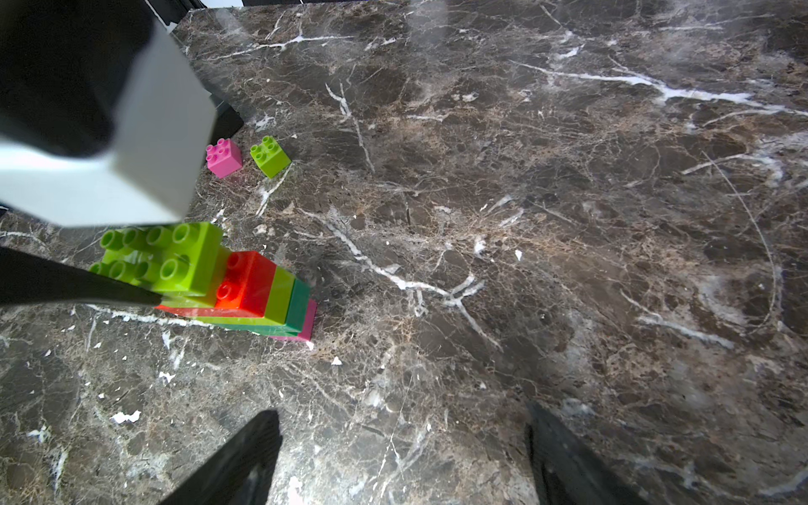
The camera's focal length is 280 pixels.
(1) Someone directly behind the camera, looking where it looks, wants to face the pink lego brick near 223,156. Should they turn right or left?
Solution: Left
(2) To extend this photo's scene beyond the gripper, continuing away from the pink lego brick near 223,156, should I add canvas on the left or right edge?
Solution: Right
